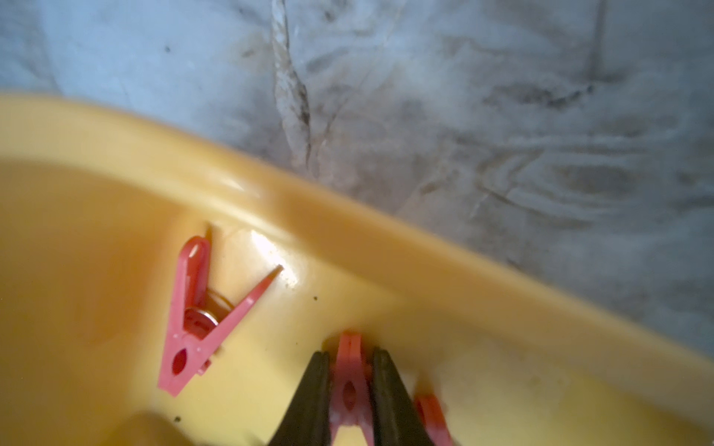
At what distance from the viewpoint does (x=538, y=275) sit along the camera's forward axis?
9.1 cm

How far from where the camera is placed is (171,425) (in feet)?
0.354

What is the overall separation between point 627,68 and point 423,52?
62mm

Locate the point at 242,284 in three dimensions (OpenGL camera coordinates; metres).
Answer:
(-0.041, -0.022, -0.095)

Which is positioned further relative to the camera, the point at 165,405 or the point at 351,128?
the point at 165,405

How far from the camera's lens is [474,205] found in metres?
0.087

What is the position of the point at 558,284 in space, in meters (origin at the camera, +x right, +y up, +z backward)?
(0.075, -0.021, -0.091)

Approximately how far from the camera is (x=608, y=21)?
0.074 metres

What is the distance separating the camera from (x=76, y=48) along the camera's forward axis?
0.277ft

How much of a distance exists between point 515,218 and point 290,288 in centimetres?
8.4

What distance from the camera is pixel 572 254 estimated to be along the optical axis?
0.089 meters

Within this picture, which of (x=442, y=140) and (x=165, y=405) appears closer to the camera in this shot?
(x=442, y=140)

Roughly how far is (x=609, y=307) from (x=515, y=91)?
0.266 feet

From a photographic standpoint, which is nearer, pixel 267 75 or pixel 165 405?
pixel 267 75

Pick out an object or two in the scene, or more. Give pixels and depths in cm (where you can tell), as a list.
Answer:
- red clothespin [349, 389]: 8.5 cm
- yellow storage box [347, 240]

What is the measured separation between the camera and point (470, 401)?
0.100 metres

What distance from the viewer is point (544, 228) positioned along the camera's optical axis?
8.7 centimetres
